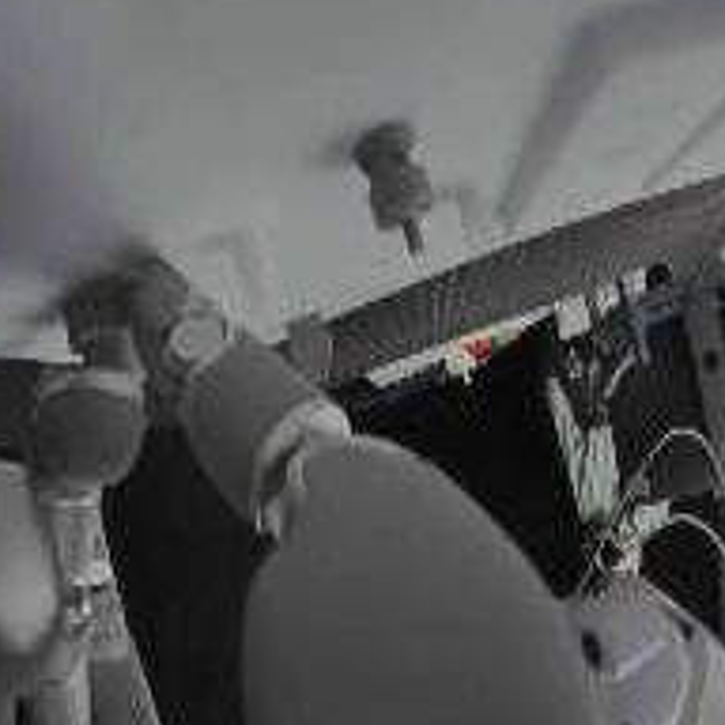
Point (228, 183): less than 4cm from camera? Reply YES or NO.
NO

distance from camera to point (526, 194)? (Unit: centimeters)
17.1cm

Who's farther from the camera here, point (417, 115) or point (356, 236)?
Point (356, 236)

